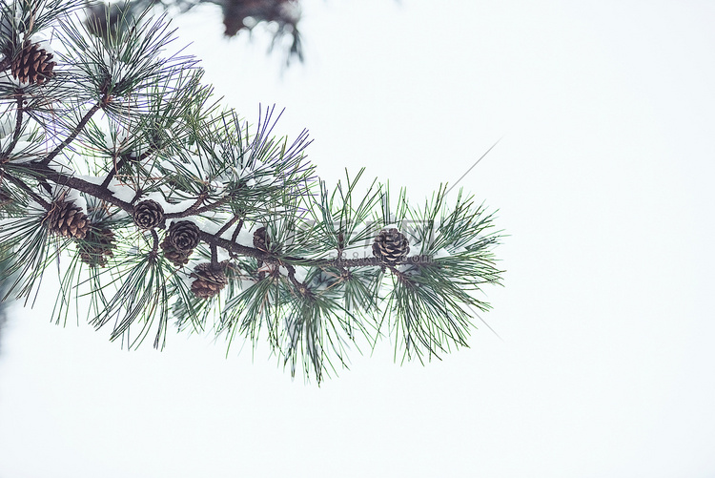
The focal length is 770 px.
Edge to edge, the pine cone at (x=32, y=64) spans 4.4 cm.
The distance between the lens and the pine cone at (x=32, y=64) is 84.7 cm.
